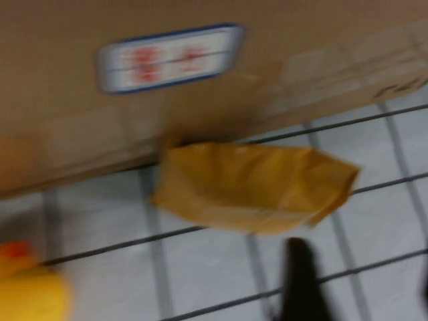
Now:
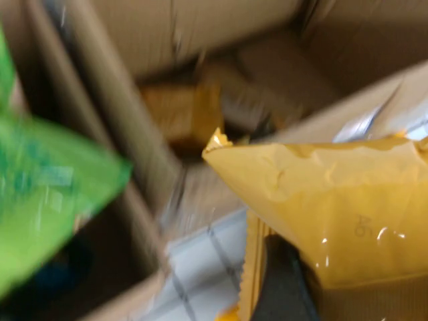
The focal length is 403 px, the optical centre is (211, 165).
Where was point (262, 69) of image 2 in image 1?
out of view
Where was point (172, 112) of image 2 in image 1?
out of view
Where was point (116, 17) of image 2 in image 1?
out of view
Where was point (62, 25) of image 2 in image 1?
out of view
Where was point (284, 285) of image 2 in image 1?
on the gripper
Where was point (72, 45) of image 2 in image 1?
out of view
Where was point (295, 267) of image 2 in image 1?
on the gripper
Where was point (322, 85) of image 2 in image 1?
out of view
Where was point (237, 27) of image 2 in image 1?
out of view
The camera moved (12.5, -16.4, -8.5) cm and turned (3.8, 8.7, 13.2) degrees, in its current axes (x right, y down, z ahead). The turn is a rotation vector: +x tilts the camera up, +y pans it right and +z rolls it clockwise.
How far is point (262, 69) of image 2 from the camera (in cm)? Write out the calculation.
Same point in image 1: out of view, so can't triangulate
Estimated depth ~ 44.0 cm
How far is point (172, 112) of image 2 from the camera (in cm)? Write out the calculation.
Same point in image 1: out of view, so can't triangulate
Estimated depth ~ 36.8 cm
